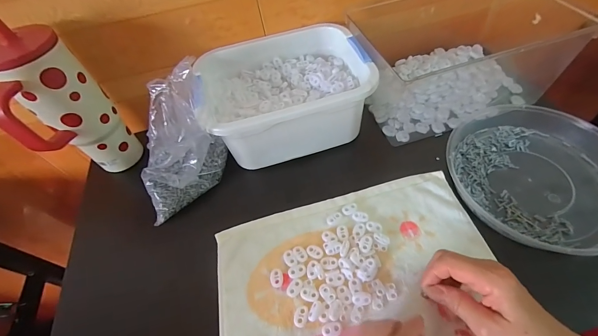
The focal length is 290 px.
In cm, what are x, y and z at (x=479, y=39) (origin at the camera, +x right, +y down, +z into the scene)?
(35.9, -25.5, 55.8)

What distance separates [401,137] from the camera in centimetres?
46.6

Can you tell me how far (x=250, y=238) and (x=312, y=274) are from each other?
95 millimetres

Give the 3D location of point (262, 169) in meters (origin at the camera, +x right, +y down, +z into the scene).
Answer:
(-0.060, 0.003, 0.492)

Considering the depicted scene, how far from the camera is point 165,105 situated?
40.7 centimetres

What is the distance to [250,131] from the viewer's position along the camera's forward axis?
15.91 inches

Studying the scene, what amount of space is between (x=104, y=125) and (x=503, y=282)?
20.71 inches

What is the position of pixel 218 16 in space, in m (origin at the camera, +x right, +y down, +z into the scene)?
(-0.121, -0.230, 0.449)

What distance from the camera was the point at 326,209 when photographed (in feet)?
1.347

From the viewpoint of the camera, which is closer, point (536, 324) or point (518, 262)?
point (536, 324)

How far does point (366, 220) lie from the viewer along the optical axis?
389 mm

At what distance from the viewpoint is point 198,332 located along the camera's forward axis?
1.514ft

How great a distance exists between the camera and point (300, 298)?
0.345 m

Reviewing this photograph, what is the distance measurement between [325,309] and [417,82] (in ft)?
1.345

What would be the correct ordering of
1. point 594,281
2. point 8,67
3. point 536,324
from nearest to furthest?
1. point 536,324
2. point 8,67
3. point 594,281

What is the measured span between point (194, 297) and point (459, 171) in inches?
18.32

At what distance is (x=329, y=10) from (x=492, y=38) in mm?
336

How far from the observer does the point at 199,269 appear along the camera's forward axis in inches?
20.56

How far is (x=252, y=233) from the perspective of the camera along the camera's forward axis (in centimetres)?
39.3

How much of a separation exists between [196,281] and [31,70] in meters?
0.370

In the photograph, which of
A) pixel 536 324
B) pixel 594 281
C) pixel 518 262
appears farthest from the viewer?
pixel 518 262

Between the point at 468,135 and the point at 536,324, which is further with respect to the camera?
the point at 468,135

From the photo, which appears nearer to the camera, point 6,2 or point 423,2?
point 6,2
